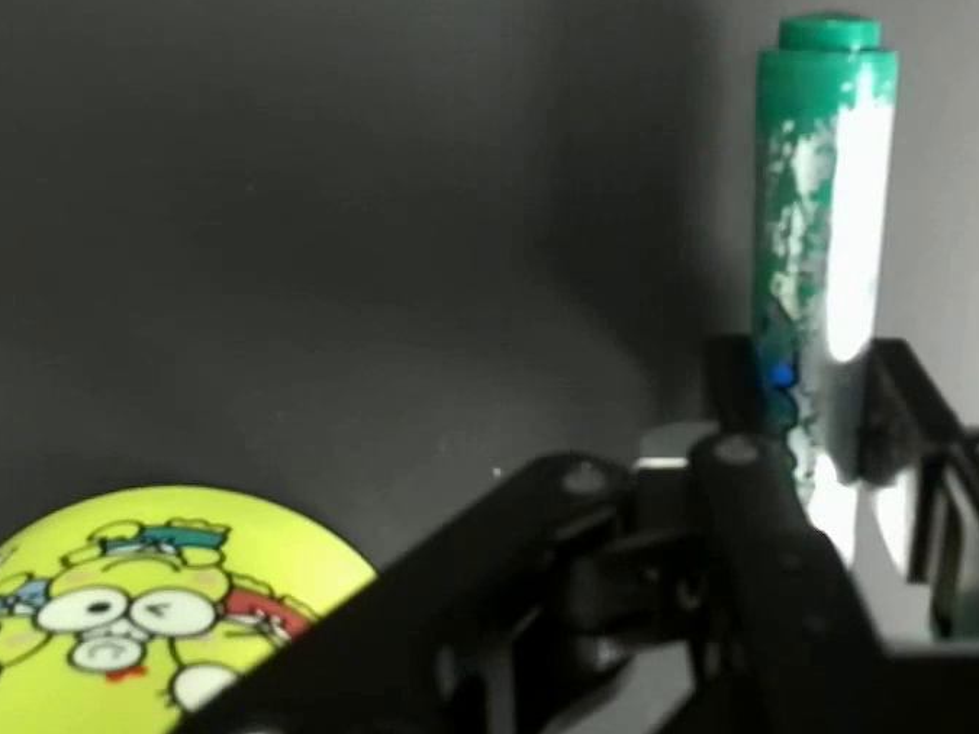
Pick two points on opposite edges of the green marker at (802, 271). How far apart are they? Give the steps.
True size ≈ 1.8 cm
Endpoints: (754, 267), (878, 278)
Size in pixels = √((878 - 754)² + (278 - 267)²) = 124 px
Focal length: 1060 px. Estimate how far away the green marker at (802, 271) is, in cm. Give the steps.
Distance = focal length · true size / size in pixels = 1060 · 1.8 / 124 = 15.4 cm
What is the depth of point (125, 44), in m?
0.16
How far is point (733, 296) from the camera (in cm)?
18.4
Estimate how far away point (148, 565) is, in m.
0.15
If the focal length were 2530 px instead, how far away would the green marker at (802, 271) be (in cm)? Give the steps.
Distance = focal length · true size / size in pixels = 2530 · 1.8 / 124 = 36.7 cm
